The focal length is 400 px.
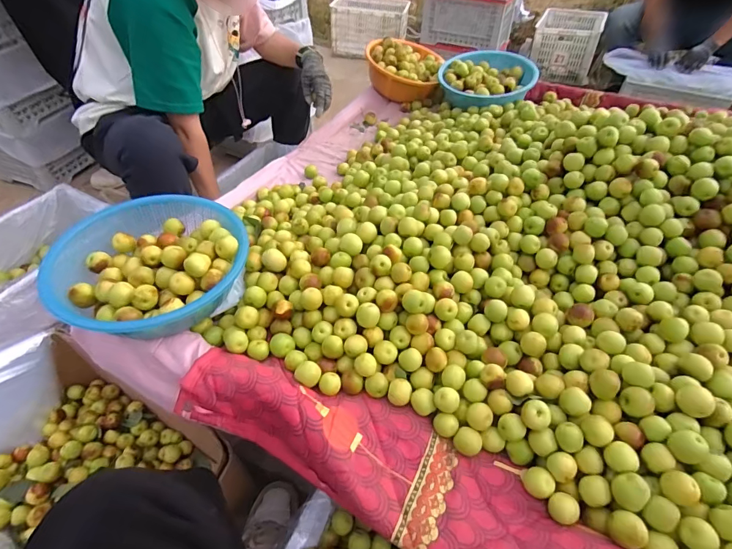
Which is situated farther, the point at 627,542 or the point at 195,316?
the point at 195,316

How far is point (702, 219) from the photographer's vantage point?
654mm

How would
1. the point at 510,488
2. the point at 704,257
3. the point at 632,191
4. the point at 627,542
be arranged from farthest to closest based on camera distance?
1. the point at 632,191
2. the point at 704,257
3. the point at 510,488
4. the point at 627,542

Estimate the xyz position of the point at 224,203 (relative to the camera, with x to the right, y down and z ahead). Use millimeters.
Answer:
(-309, -154, 879)

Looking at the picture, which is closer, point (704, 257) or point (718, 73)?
point (704, 257)

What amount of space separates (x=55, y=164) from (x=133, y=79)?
883 mm

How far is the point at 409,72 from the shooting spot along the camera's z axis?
1.21 m

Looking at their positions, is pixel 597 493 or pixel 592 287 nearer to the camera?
pixel 597 493

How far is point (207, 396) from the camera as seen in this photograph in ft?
1.77

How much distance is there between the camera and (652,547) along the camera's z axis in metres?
0.41

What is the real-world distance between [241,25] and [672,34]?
2163 millimetres

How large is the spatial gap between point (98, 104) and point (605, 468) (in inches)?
49.89

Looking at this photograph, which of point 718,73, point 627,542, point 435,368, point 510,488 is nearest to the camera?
point 627,542

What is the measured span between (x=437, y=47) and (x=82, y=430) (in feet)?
7.68

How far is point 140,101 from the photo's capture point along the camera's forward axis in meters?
0.95

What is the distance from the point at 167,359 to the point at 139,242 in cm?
20.6

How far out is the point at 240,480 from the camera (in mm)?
804

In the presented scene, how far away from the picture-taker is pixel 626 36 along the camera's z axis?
210.8 cm

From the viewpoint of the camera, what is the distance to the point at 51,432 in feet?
2.70

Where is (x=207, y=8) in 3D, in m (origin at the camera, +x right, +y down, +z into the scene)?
(-0.369, -0.616, 0.932)

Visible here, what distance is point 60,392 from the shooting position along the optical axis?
2.884ft

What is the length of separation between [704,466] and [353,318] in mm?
443

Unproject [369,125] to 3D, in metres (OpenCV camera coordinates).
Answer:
(0.011, -0.443, 1.195)
